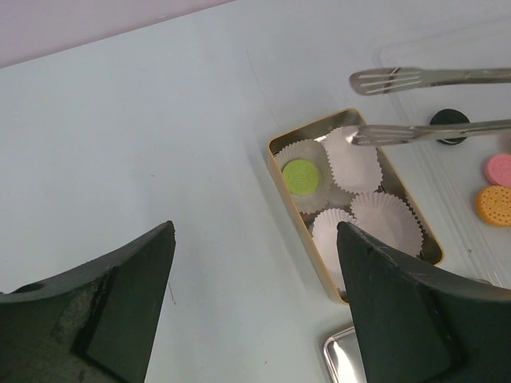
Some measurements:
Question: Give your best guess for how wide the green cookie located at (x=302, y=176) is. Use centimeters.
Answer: 4.2

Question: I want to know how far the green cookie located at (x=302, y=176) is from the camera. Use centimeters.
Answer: 36.9

